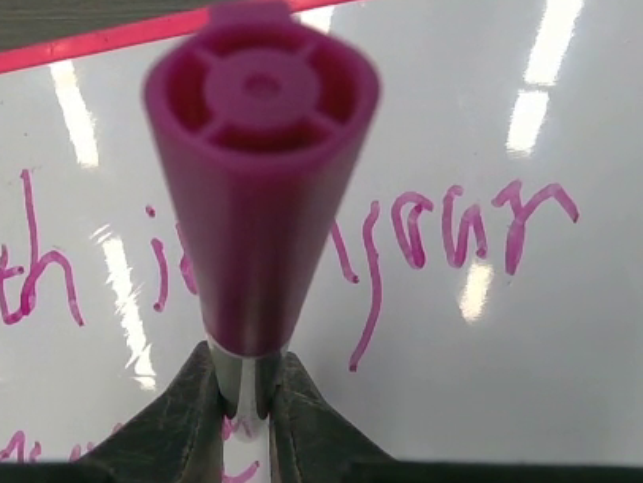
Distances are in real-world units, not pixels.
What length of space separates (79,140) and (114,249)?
0.034 metres

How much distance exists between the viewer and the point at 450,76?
0.169m

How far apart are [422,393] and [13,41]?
1.323 ft

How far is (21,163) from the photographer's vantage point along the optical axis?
0.611ft

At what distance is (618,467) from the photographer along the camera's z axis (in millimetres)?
36

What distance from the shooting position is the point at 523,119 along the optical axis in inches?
6.64

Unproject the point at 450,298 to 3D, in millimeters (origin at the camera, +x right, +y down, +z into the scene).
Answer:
(36, 16, 178)

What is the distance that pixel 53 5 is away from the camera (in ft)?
1.453

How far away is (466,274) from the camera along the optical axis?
176 millimetres

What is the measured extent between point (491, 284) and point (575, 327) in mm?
24

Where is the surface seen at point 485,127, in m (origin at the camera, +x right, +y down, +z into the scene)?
(0.043, -0.030, 0.170)

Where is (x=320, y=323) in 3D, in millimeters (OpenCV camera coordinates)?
(0, 24, 183)

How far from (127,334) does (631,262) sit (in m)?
0.144

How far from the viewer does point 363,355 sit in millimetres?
183

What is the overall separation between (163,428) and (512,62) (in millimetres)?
128

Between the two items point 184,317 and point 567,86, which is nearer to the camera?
point 567,86

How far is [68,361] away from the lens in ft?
0.637

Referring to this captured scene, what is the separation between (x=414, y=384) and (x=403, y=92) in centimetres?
8.2

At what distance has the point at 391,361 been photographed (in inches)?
7.16

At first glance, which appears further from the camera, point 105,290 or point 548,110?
point 105,290
